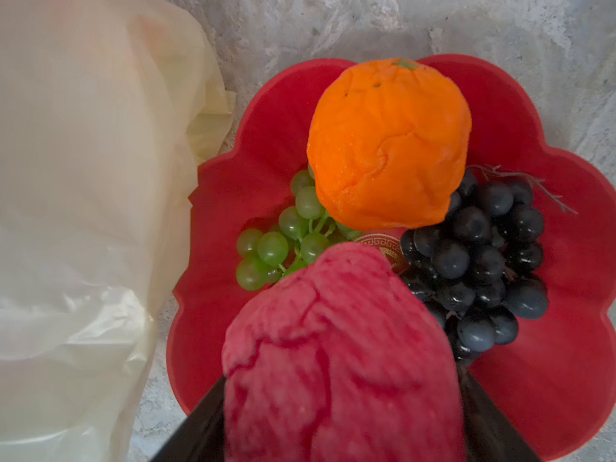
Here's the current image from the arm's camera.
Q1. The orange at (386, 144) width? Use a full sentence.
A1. To fit around the orange at (386, 144), the fingers should spread 6.5 cm.

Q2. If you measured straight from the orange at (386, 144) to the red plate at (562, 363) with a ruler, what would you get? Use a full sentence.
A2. The distance separating the orange at (386, 144) and the red plate at (562, 363) is roughly 16.7 cm.

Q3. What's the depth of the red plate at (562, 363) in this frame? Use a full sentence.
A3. The camera is separated from the red plate at (562, 363) by 18.2 cm.

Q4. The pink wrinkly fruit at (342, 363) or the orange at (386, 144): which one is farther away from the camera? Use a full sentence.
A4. Of the pink wrinkly fruit at (342, 363) and the orange at (386, 144), the one sitting further away is the orange.

